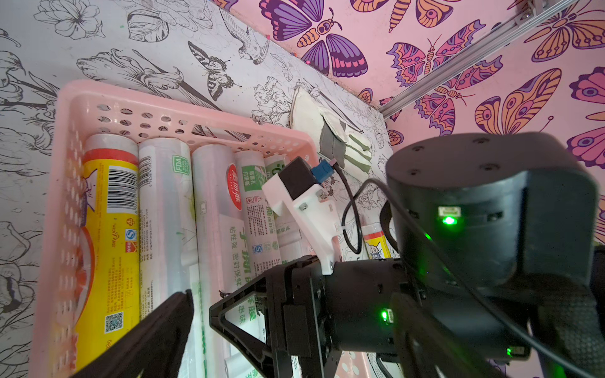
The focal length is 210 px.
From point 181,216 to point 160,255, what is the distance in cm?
3.6

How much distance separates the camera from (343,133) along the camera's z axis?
514 millimetres

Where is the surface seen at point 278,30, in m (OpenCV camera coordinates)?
(-0.035, -0.336, 0.490)

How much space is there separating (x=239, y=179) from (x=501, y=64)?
2.413ft

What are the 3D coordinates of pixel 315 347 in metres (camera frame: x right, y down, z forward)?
(0.013, 0.092, 0.127)

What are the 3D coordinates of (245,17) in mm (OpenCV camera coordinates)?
(-102, -340, 458)

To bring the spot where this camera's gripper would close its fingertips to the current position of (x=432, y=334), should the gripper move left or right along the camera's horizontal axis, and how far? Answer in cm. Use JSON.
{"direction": "right", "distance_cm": 4.8}

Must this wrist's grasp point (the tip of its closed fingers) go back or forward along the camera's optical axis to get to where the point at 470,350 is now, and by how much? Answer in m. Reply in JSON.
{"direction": "back", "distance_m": 0.030}

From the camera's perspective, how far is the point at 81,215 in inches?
6.51

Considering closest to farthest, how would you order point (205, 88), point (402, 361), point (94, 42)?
1. point (402, 361)
2. point (94, 42)
3. point (205, 88)

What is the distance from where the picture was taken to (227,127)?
233 mm

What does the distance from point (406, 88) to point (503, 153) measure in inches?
28.90

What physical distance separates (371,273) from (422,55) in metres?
0.681

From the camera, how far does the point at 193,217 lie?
8.32 inches

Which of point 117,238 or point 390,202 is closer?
point 390,202

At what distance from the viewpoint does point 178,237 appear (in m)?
0.194

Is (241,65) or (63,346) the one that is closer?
(63,346)

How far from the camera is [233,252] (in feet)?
0.716

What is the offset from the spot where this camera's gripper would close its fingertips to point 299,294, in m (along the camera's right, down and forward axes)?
(0.004, 0.016, 0.042)

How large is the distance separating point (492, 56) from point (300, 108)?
565 mm

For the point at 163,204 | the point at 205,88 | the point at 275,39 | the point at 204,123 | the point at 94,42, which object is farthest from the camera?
the point at 275,39

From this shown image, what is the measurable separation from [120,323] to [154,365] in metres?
0.117

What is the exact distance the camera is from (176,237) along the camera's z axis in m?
0.193

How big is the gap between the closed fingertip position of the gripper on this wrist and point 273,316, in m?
0.055

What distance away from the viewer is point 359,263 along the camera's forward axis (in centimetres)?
15.3

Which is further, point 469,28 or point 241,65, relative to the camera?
point 469,28

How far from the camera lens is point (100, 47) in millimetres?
249
